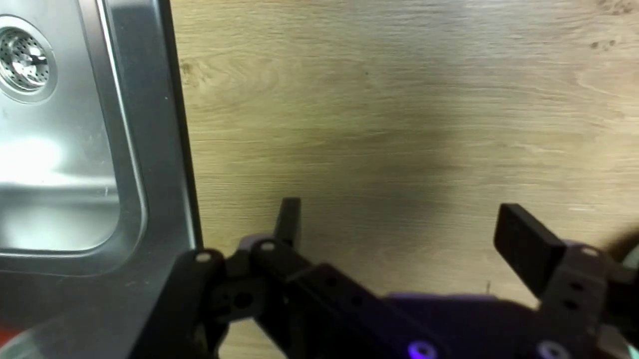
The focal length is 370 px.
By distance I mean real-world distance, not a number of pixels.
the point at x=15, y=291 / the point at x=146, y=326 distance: 475 millimetres
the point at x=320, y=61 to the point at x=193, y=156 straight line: 141 millimetres
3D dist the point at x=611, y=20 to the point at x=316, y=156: 234 millimetres
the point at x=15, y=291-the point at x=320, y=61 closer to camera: The point at x=320, y=61
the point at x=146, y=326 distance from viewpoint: 83 millimetres
